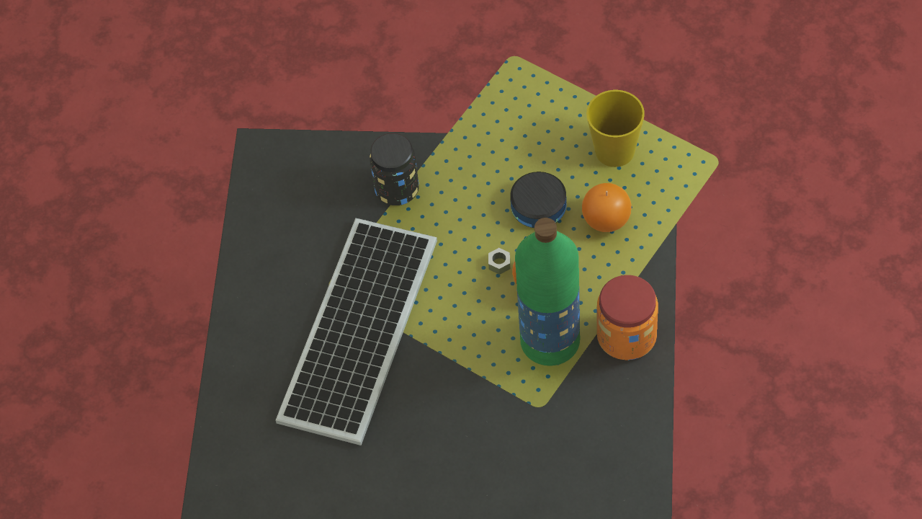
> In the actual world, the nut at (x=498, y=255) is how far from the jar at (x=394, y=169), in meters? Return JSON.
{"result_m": 0.20}
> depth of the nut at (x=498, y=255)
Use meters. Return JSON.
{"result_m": 3.24}
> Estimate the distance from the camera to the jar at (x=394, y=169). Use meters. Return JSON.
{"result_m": 3.22}
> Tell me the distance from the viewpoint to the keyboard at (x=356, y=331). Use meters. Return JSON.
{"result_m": 3.18}
